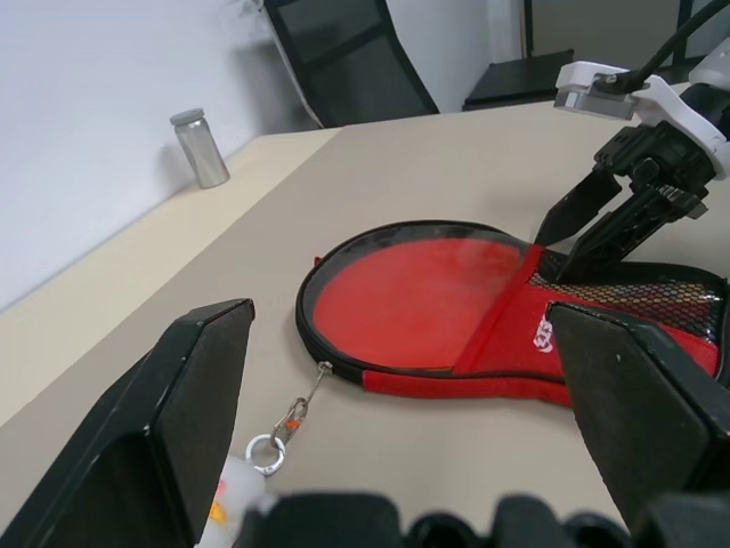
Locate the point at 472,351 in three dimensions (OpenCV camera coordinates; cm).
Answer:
(6.1, 4.6, 27.2)

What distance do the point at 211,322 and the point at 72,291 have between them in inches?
21.92

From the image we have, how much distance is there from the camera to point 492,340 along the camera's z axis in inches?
10.80

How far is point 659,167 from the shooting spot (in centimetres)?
26.0

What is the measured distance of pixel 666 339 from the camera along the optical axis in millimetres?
72

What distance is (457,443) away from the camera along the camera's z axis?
0.771 feet

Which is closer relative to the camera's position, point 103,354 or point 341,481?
point 341,481

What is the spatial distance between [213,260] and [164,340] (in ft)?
1.46

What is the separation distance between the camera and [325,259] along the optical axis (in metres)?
0.40

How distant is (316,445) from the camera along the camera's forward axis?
0.26 meters

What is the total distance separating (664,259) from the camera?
31.3 centimetres

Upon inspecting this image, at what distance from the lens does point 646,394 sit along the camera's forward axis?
0.228 feet

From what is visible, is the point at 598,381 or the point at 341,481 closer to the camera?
the point at 598,381

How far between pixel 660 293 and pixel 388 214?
0.27 metres

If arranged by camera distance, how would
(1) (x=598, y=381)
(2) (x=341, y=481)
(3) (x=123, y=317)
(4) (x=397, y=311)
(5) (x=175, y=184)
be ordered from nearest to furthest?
(1) (x=598, y=381), (2) (x=341, y=481), (4) (x=397, y=311), (3) (x=123, y=317), (5) (x=175, y=184)

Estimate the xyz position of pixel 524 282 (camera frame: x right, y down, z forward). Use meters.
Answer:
(0.103, 0.005, 0.306)

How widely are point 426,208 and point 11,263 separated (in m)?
0.51

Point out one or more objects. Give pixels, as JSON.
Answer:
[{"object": "short metal chain", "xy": [299, 409]}]
